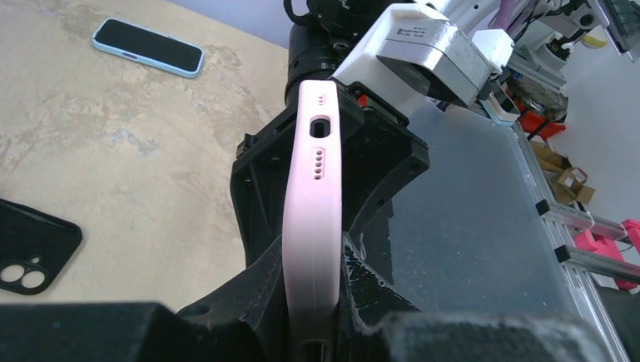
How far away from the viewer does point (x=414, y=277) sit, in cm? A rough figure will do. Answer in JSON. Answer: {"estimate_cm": 52}
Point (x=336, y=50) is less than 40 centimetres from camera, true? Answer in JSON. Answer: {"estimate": true}
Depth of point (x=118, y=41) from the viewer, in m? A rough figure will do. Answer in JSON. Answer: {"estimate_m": 0.55}
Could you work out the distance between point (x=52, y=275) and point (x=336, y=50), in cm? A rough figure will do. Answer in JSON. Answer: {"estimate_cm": 34}
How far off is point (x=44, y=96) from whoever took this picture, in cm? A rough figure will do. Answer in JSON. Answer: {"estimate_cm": 46}
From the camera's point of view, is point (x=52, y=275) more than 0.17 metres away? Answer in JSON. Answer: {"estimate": true}
